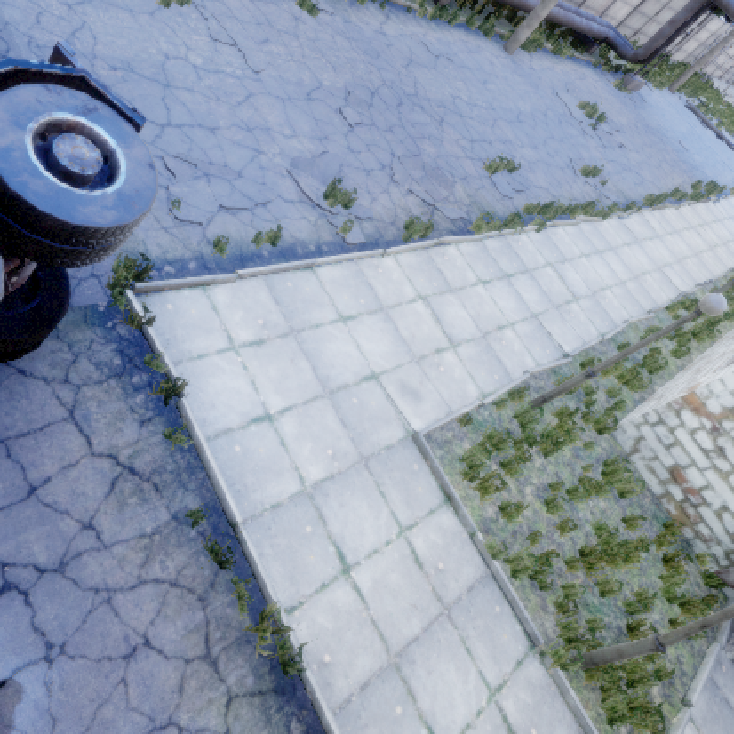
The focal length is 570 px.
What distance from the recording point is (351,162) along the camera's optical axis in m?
11.0

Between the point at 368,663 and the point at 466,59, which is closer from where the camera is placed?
the point at 368,663

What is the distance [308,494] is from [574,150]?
1698 cm

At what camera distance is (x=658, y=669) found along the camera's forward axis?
8280 millimetres

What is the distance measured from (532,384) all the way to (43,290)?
8.26 meters

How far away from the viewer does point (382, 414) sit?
325 inches

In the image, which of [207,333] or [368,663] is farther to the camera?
[207,333]

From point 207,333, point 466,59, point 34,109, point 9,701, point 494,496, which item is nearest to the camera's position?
point 34,109

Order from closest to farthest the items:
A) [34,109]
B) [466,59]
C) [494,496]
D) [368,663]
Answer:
[34,109] < [368,663] < [494,496] < [466,59]

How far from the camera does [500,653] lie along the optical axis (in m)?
7.50

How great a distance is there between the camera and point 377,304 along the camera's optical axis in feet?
30.7

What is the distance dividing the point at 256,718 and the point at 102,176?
16.4ft

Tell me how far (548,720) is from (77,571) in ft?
18.9

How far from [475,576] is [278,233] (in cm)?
555

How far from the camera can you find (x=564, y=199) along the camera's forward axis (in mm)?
16296

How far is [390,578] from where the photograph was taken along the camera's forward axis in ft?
23.2

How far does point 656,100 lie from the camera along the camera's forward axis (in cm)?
3162

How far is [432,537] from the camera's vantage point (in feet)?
25.4

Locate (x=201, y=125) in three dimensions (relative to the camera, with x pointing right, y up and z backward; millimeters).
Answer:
(-2798, 4085, -9008)

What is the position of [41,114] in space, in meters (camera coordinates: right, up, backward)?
(-2.37, 1.83, -3.79)

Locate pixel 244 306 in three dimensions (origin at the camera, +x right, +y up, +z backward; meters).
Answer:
(-1.72, 0.86, -7.72)

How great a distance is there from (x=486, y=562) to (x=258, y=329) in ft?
14.3
